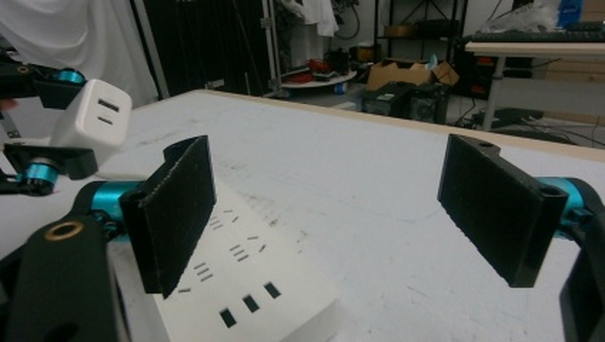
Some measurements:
Q: Find how much deeper point (294,178) is than point (326,217) in this image. Report lengths in centimetres. Digits only.
A: 6.4
Q: Quick one: depth of point (403,272) (centimetres)? Digits only.
A: 21.9
Q: Compute the depth of point (42,238) in camera coordinates. Report lengths in centimetres. Digits only.
A: 6.0
Q: Does the camera see point (313,133) at a greater distance than point (400,311)?
A: Yep
Q: Point (233,26) is less than 100cm from camera, true?
A: Nope
Q: how far point (42,238) from point (294,178)
Report lengths in centimetres. Digits only.
A: 28.7
